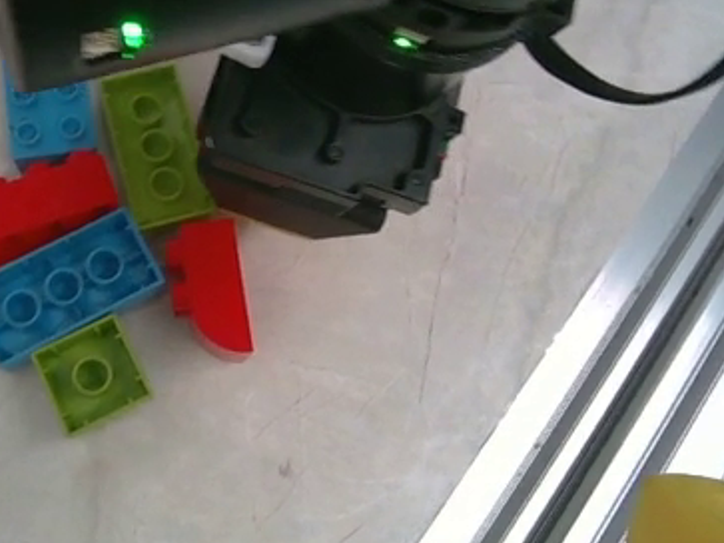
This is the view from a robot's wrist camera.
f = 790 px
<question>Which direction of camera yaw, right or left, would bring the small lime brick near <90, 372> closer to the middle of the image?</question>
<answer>Left.</answer>
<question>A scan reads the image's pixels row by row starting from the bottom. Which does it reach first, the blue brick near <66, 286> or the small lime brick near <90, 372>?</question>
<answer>The small lime brick.</answer>
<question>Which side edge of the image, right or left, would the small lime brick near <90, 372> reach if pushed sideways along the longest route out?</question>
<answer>Right.</answer>
